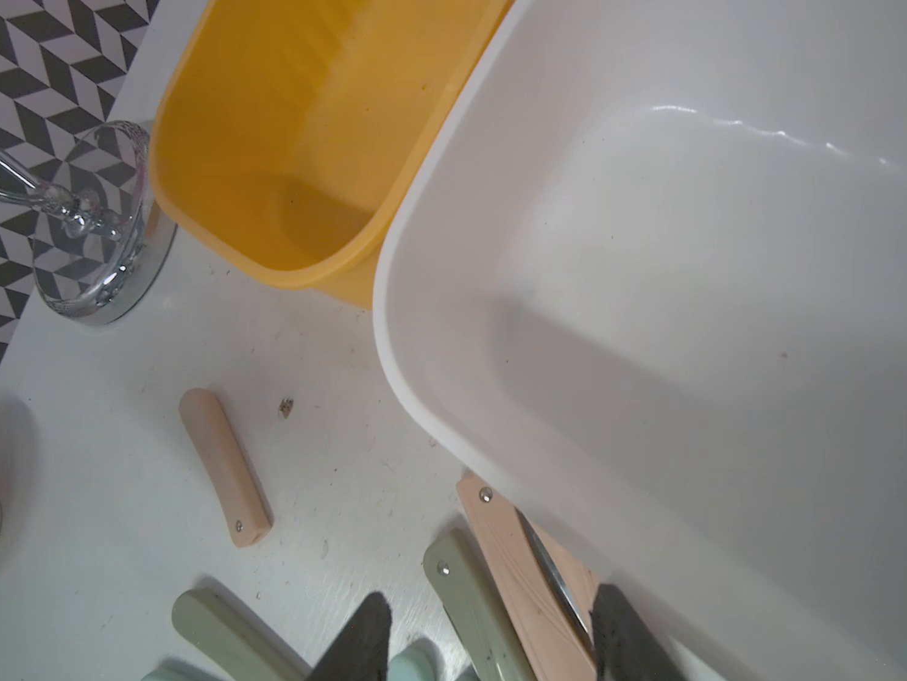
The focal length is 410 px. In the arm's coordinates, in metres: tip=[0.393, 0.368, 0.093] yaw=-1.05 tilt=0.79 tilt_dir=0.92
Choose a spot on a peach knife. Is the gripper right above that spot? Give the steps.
Peach knife: at (521, 550)
Going straight down, the gripper lands at: (527, 561)
Offset right in the picture ≈ -0.002 m
Offset up in the picture ≈ 0.004 m
Picture right, in the arm's axes = (cos(yaw), sin(yaw)) = (cos(-1.05), sin(-1.05)) = (0.498, -0.867)
Picture up, in the arm's axes = (-sin(yaw), cos(yaw)) = (0.867, 0.498)
Move = offset right * picture right + offset up * picture up = -0.002 * (0.498, -0.867) + 0.004 * (0.867, 0.498) = (0.002, 0.004) m
New position = tip + move = (0.393, 0.368) + (0.002, 0.004) = (0.395, 0.372) m
Distance to move = sqrt(0.002^2 + 0.004^2) = 0.004 m
Lined up (within 0.02 m)? 0.004 < 0.02, so yes
